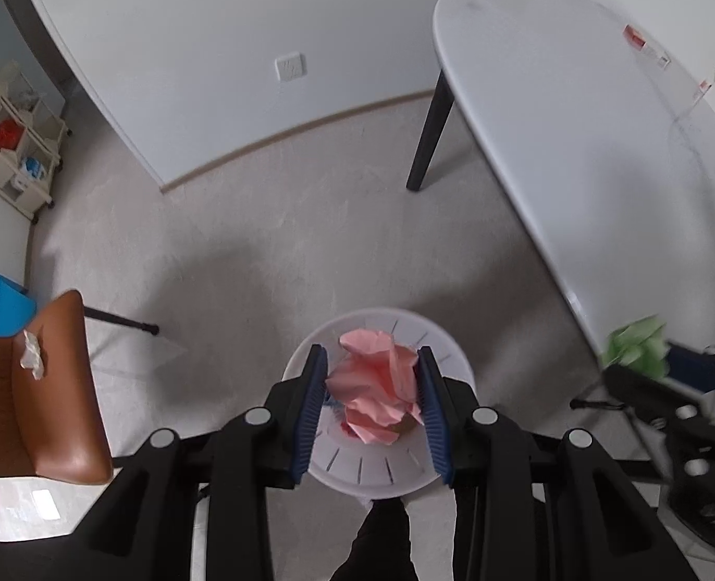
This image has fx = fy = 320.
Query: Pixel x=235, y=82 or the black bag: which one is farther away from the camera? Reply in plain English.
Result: I don't see the black bag anywhere in the frame.
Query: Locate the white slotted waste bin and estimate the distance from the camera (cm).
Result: x=376, y=474, 40.2 centimetres
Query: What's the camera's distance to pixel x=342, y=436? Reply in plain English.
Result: Pixel x=342, y=436 sits about 51.8 centimetres away.
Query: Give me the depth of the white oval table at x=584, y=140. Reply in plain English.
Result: Close to 23.3 centimetres.
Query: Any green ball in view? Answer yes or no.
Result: Yes
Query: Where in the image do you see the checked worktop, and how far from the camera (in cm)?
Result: I'd need a view that shows the checked worktop, and this one doesn't.
